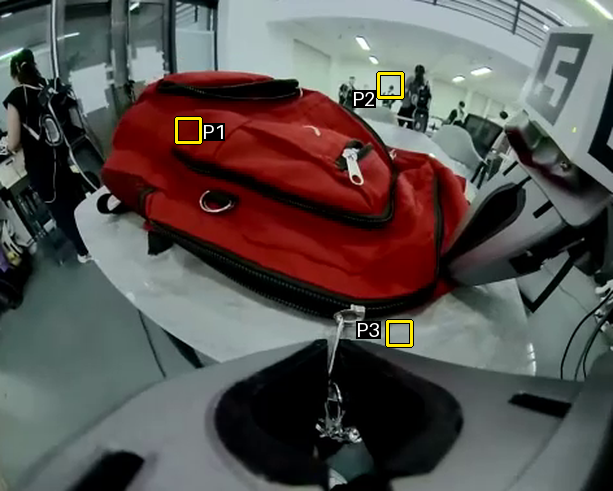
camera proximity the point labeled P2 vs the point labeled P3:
the point labeled P3
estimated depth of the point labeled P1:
0.15 meters
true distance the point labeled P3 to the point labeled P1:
0.24 meters
